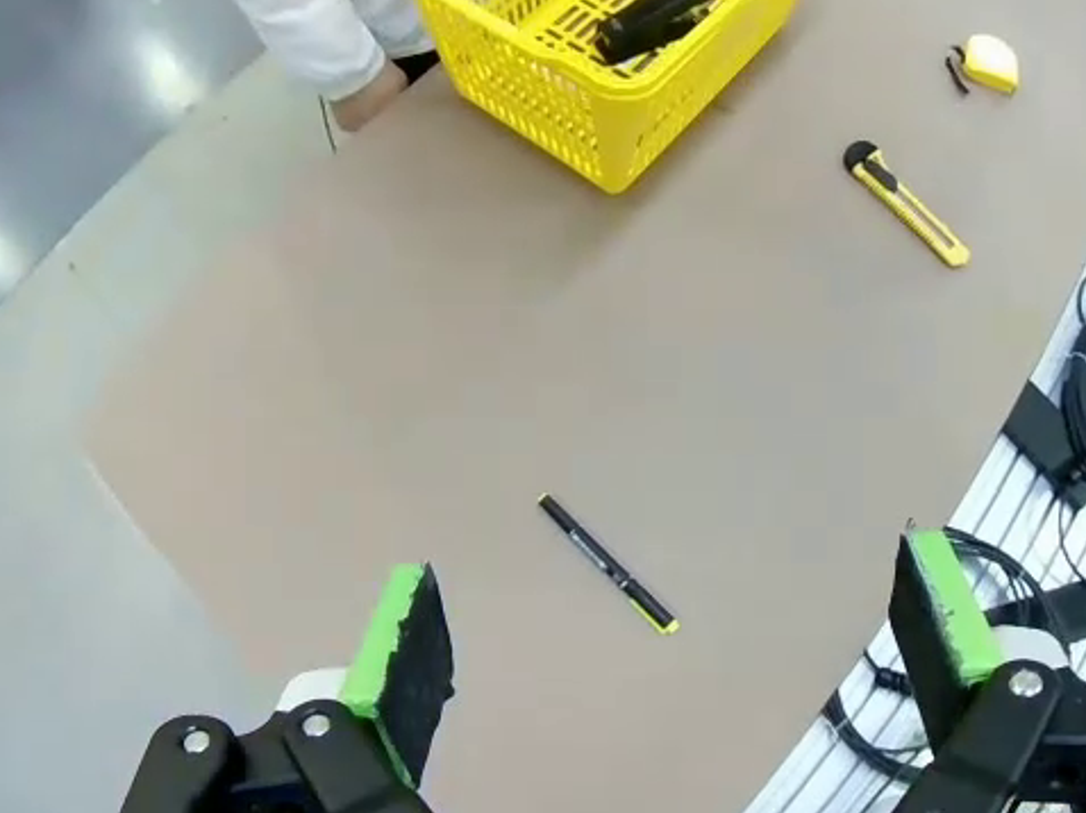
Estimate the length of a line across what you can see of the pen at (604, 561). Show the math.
Real span ~ 13.4 cm
Opposite edges: (540, 497), (673, 631)
Apparent span = sqrt((673 - 540)**2 + (631 - 497)**2) = 189 px
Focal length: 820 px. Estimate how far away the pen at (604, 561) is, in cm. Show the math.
Depth = focal length * real span / apparent span = 820 * 13.4 / 189 = 58.1 cm
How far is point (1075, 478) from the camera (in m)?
0.696
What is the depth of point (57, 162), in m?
1.780
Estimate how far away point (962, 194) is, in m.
0.698
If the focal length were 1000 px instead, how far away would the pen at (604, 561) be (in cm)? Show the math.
Depth = focal length * real span / apparent span = 1000 * 13.4 / 189 = 70.9 cm
